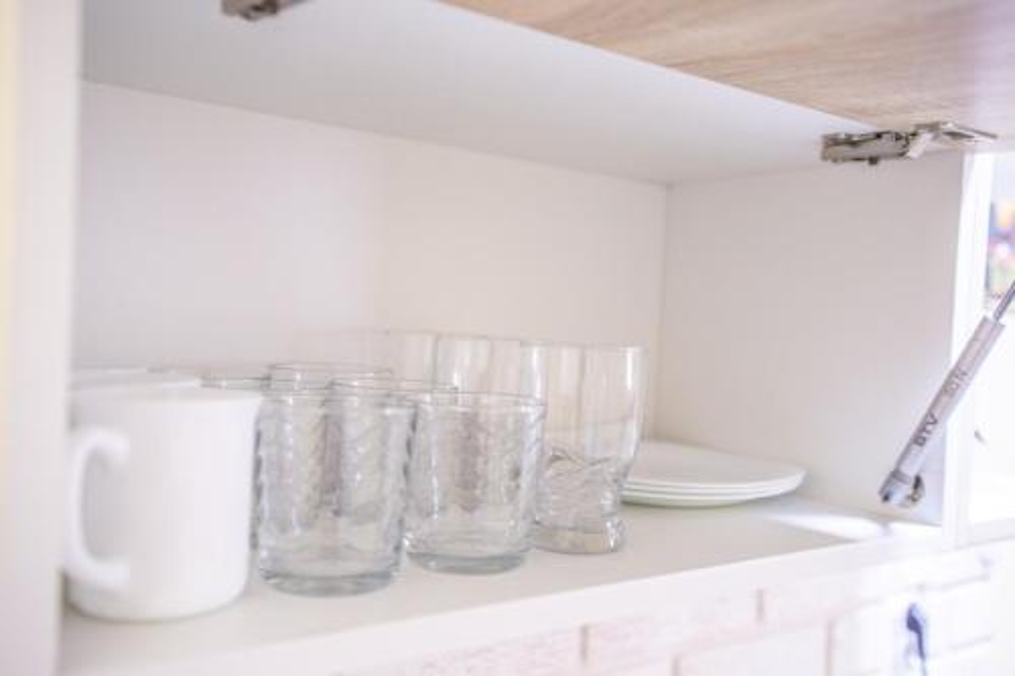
How far off is the white plate at (707, 469) from whoever took this picture? Answer in millimeters. A rough figure will do. Leave out the unit.
Answer: 916
What's the distance to the mug handle from the camera position? Answer in millimeters. A rough figure will do. Leave out the unit.
Answer: 569
For this image, is the camera closer to the metal cabinet hinge at (900, 143) or not, when compared with the surface at (317, 571)? (yes/no)
Answer: No
Can you tell how far the white mug at (159, 500) is from the camera? Answer in millimeters. A rough figure will do. Leave out the unit.
Answer: 596
How far off is the textured glass tumbler at (585, 443) from whoever took this picture? Answer in millimeters. A rough figure will do. Leave out the unit.
Answer: 766
am i right that the surface at (333, 1) is further from camera than the surface at (49, 331)
(yes/no)
Answer: Yes
In this image, is the surface at (143, 348) over 1500 mm away from the camera? (yes/no)
Answer: No
